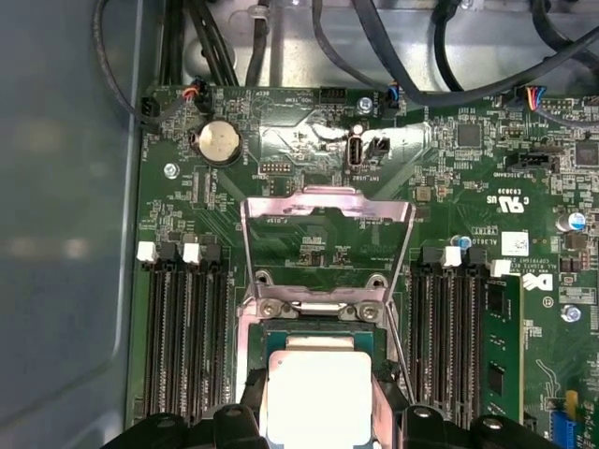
Q1. What's the length of the vector from the silver metal load plate at pixel (x=324, y=225) to the green motherboard at pixel (x=281, y=158)?
A1. The direct distance between the silver metal load plate at pixel (x=324, y=225) and the green motherboard at pixel (x=281, y=158) works out to 1.6 inches.

Q2. How far does the green motherboard at pixel (x=281, y=158) lie from the point of view of this shot?
A2. The camera sees the green motherboard at pixel (x=281, y=158) at a depth of 7.2 inches.

Q3. What's the range from the camera to pixel (x=510, y=394)?
A3. The z-distance from the camera to pixel (x=510, y=394) is 5.8 inches.

Q4. Please tell me the depth of the black-framed square socket at pixel (x=318, y=327) as seen from the camera.
A4. Along the camera's viewing axis, the black-framed square socket at pixel (x=318, y=327) is 6.3 inches out.

Q5. I need the actual distance from the black-framed square socket at pixel (x=318, y=327) to pixel (x=404, y=107), not the on-screen one.
A5. Measured in 3D, the distance from the black-framed square socket at pixel (x=318, y=327) to pixel (x=404, y=107) is 4.5 inches.

Q6. If you stretched a string from pixel (x=526, y=143) straight to pixel (x=187, y=209), how long would it be?
A6. The distance from pixel (x=526, y=143) to pixel (x=187, y=209) is 6.7 inches.

Q7. So how far is pixel (x=510, y=394) from pixel (x=197, y=80)?
A7. Taking depth into account, pixel (x=510, y=394) and pixel (x=197, y=80) are 7.5 inches apart.

Q8. Measure the straight-line distance from pixel (x=436, y=302) to pixel (x=336, y=120).
A8. The 3D distance between pixel (x=436, y=302) and pixel (x=336, y=120) comes to 4.0 inches.

